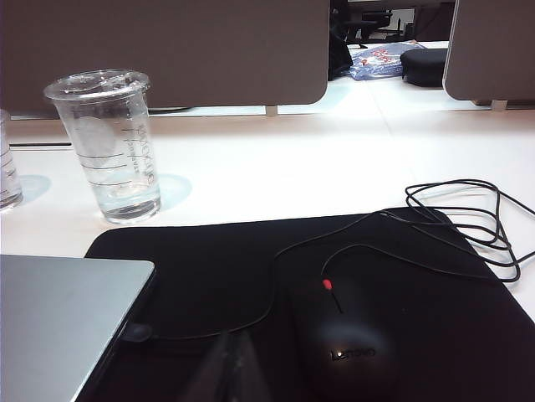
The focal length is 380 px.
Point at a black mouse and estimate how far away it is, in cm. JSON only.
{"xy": [346, 347], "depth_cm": 22.6}
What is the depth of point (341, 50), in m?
0.941
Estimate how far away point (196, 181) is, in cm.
49.8
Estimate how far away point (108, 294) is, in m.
0.287
